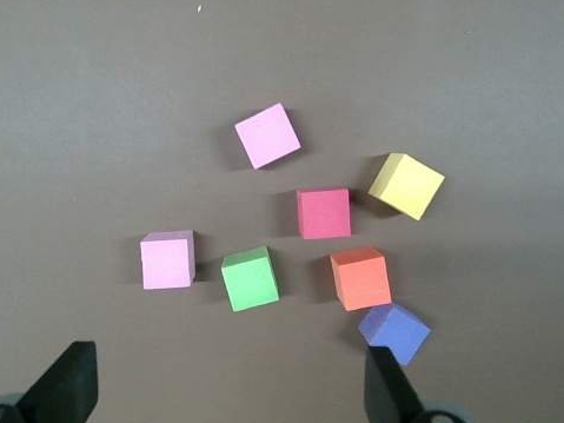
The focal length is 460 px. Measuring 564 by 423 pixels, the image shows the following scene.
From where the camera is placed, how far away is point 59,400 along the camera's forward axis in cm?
12.3

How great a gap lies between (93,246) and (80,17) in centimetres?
30.8

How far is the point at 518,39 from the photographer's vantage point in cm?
62.6

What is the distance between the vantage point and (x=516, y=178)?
0.65 metres

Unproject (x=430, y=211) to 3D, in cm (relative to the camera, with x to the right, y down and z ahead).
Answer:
(20.7, 0.0, 64.9)

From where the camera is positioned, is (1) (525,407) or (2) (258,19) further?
(1) (525,407)

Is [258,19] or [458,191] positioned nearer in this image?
[258,19]

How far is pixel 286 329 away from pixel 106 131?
0.37 m

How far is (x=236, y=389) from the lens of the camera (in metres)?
0.66

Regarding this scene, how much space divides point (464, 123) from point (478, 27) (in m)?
0.13

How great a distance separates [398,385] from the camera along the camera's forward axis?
0.13m

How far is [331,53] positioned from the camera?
610mm

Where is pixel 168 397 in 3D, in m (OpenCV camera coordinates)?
(-0.163, 0.268, 0.656)

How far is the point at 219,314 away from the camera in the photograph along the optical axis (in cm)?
64.6

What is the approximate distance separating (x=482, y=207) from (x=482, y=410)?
0.30 meters

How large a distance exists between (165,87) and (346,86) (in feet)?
0.80

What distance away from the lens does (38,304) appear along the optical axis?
0.62 m

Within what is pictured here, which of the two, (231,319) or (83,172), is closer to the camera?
(83,172)

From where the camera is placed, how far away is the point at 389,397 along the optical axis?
0.12 m

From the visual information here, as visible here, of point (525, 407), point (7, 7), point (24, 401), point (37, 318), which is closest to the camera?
point (24, 401)

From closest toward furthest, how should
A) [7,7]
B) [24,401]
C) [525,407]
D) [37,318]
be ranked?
[24,401]
[7,7]
[37,318]
[525,407]

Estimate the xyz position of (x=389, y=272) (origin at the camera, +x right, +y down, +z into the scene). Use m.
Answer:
(0.151, 0.086, 0.656)

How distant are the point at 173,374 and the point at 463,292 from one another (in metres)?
0.43
